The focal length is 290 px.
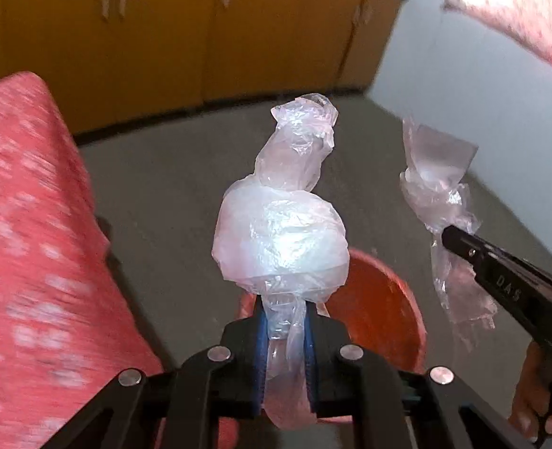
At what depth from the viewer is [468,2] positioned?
951 mm

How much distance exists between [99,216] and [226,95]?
0.763 metres

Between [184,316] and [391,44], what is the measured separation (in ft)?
5.927

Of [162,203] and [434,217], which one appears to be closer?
[434,217]

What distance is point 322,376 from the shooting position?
71 millimetres

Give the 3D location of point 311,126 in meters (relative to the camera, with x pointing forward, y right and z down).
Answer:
(0.129, 0.016, -0.045)

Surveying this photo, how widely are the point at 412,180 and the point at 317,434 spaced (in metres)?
0.555

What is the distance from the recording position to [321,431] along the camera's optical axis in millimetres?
502

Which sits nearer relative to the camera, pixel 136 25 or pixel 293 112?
pixel 293 112

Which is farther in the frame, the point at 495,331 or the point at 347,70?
the point at 347,70

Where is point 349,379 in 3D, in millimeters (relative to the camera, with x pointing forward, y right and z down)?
(69, 20, 42)

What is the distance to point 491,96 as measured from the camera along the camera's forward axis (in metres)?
1.111

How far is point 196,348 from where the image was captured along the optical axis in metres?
0.574

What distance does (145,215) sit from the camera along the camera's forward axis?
2.585 ft

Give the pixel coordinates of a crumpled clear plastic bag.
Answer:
(283, 228)

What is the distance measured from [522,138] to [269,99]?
1366mm

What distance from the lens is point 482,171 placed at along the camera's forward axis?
130.9 cm

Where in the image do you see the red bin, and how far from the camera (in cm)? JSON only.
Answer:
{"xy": [375, 314], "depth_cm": 47.6}

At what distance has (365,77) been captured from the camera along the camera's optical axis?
1.602m
